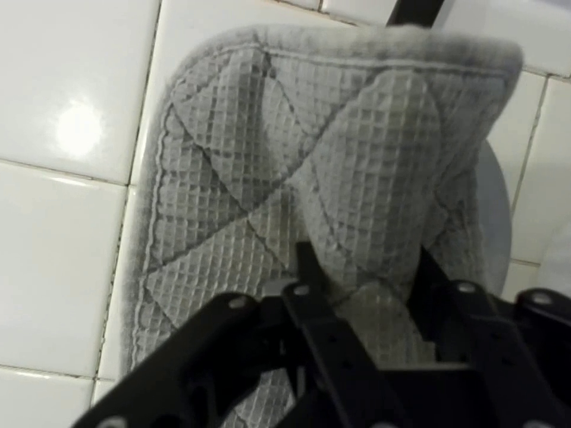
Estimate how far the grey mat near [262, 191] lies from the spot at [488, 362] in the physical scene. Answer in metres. I get 0.091 m.
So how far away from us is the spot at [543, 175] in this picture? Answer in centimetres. About 26.3 cm from the camera.
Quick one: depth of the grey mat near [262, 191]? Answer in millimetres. I'd say 155 mm.
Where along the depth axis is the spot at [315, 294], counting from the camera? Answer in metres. About 0.124 m.
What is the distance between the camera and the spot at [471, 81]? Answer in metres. Estimated at 0.113 m.
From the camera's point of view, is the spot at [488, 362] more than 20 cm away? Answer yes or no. no
